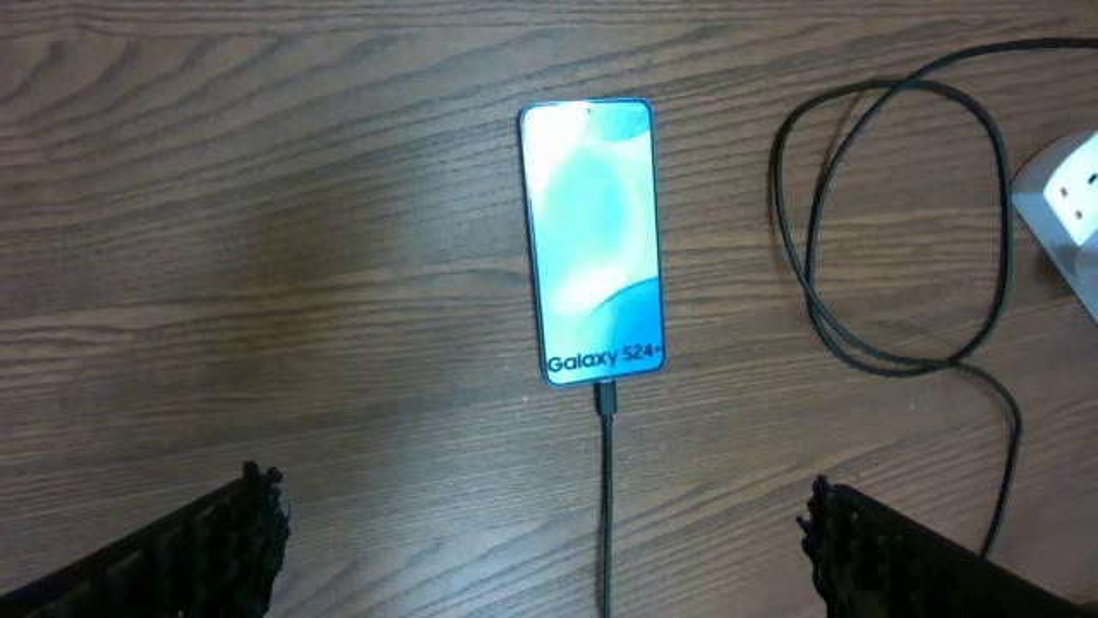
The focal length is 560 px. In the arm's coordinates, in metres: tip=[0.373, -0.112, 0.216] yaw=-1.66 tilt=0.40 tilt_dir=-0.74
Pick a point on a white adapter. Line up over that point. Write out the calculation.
White adapter: pixel (1054, 191)
Spot straight below the gripper: (448, 314)
Gap right in the image ~ 0.395 m
Gap up in the image ~ 0.076 m
Image right, in the arm's axes = (cos(yaw), sin(yaw)) = (cos(-1.66), sin(-1.66)) = (-0.089, -0.996)
Image up, in the arm's axes = (-sin(yaw), cos(yaw)) = (0.996, -0.089)
Move = gap right * image right + gap up * image up = 0.395 * (-0.089, -0.996) + 0.076 * (0.996, -0.089) = (0.041, -0.400) m
New position = tip + move = (0.373, -0.112) + (0.041, -0.400) = (0.414, -0.512) m
Distance to move = sqrt(0.041**2 + (-0.400)**2) = 0.402 m
Lined up to begin with (within 0.02 m)? 0.402 >= 0.02, so no
